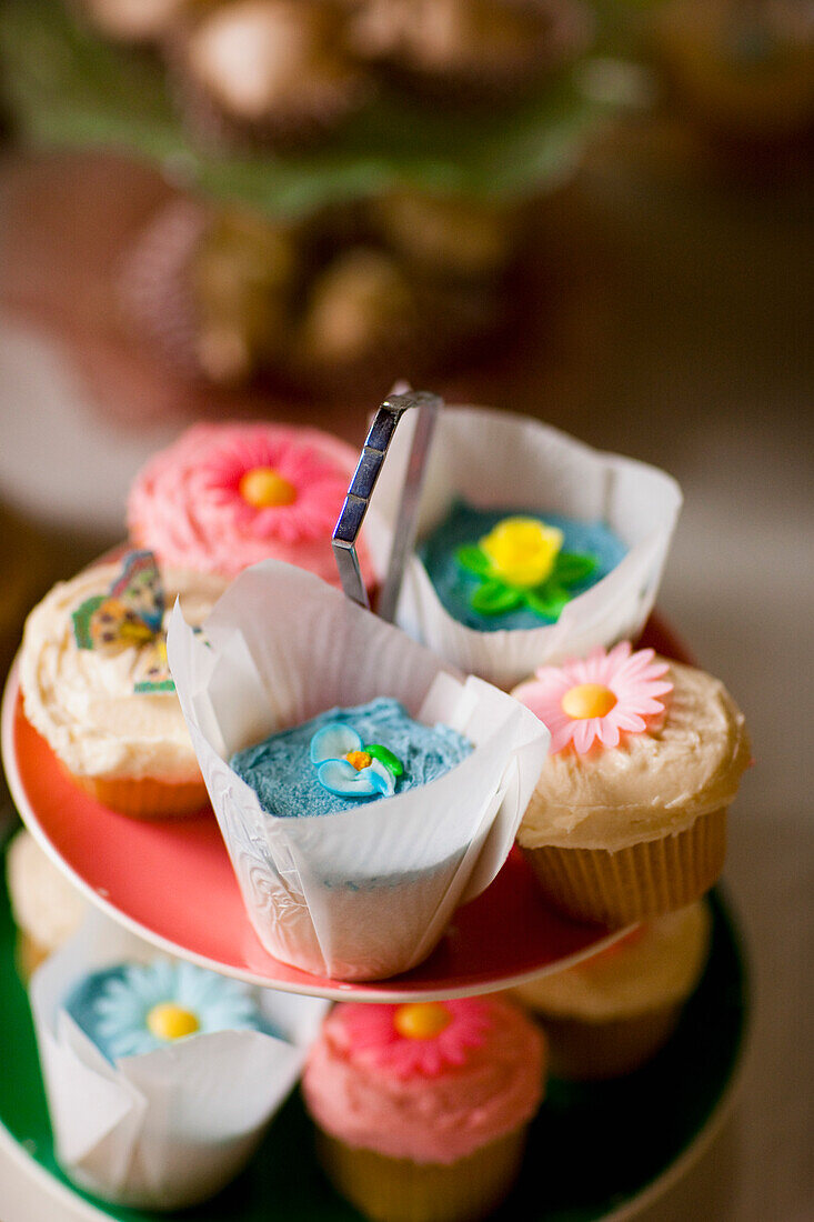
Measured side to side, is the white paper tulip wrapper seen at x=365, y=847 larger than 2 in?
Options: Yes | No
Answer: Yes
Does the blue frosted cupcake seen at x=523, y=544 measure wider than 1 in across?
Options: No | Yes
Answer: Yes
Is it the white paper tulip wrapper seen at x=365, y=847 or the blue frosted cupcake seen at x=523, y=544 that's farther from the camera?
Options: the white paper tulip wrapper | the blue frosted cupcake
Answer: the blue frosted cupcake
